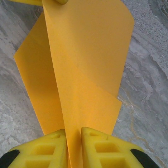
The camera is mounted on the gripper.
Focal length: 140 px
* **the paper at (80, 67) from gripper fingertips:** 5.3 cm
